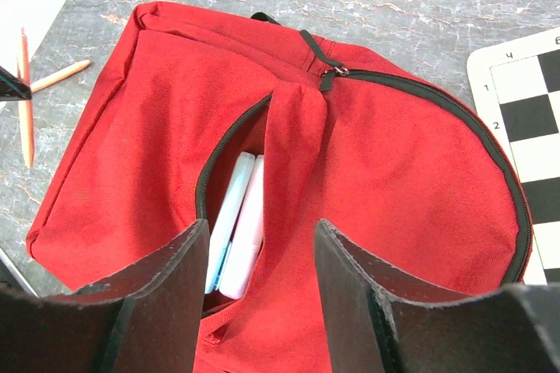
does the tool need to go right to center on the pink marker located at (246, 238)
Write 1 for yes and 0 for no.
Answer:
0
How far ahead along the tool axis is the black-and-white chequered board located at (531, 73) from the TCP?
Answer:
~18.8 centimeters.
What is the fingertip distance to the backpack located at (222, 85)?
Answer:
~15.8 centimeters.
